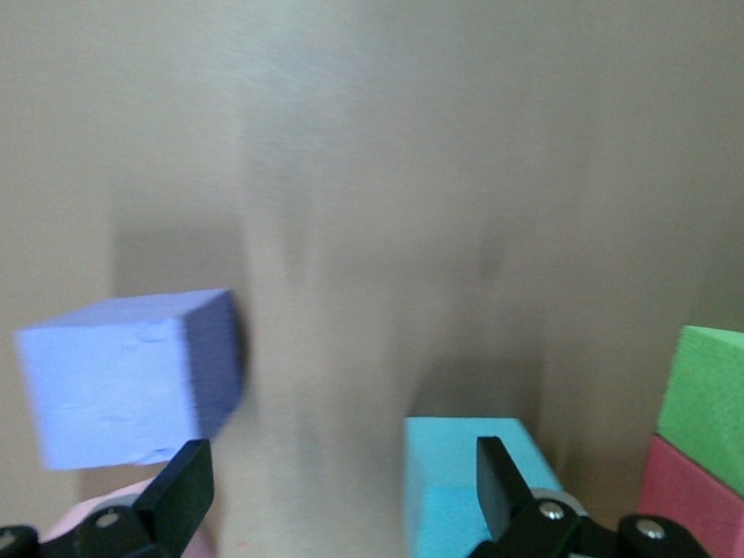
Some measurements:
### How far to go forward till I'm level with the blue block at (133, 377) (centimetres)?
Roughly 1.0 centimetres.

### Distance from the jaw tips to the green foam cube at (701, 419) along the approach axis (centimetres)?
Roughly 4.5 centimetres.

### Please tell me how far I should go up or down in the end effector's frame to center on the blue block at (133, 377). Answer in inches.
Up 0.9 inches.

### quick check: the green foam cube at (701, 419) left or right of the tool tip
Right.

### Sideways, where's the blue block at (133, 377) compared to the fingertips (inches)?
Left 3.2 inches.

